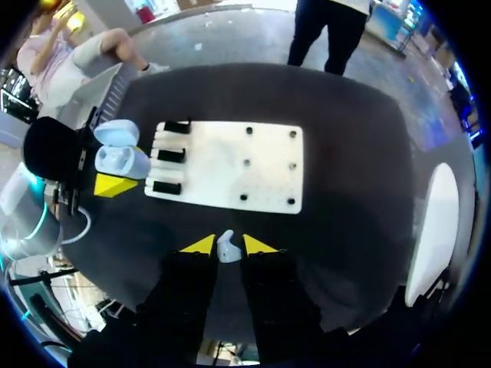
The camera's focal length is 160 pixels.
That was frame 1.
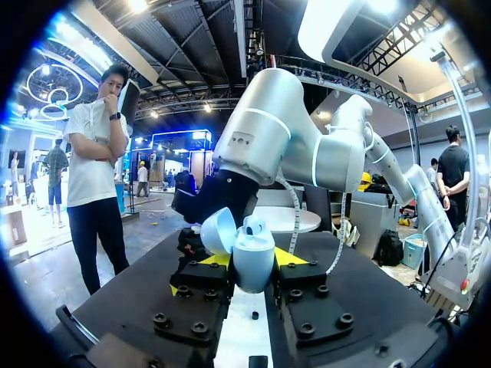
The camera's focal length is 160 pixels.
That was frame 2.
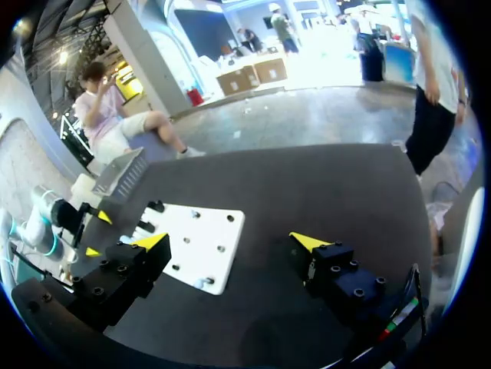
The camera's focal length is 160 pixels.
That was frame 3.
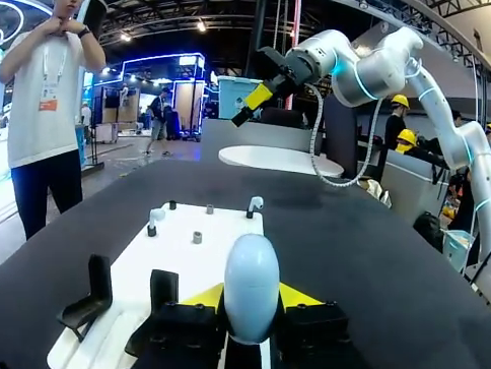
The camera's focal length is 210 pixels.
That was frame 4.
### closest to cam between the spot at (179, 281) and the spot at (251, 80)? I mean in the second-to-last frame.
the spot at (179, 281)

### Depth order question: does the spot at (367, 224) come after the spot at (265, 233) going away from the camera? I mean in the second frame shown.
yes

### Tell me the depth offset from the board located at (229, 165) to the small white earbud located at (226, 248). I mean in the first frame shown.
-7.4 inches

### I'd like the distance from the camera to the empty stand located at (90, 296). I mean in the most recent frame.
4.5 inches

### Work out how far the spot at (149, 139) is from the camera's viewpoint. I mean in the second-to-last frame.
45.6 inches

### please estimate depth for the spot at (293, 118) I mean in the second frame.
8.6 inches

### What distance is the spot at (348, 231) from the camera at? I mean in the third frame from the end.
47.1 inches

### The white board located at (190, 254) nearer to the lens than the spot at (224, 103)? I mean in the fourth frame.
yes

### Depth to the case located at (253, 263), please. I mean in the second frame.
3.4 inches

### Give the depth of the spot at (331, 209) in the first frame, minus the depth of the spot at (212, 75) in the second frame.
-159.0 inches

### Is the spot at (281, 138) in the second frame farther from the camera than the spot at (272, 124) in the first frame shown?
no

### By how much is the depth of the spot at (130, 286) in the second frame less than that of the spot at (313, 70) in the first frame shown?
3.3 inches

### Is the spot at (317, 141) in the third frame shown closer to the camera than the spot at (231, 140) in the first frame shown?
no

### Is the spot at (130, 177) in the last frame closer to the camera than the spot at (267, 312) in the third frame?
no

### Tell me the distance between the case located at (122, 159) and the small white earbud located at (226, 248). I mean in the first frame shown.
3.9 inches

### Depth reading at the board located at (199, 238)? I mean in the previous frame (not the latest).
11.6 inches

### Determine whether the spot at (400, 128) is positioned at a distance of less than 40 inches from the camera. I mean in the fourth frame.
no

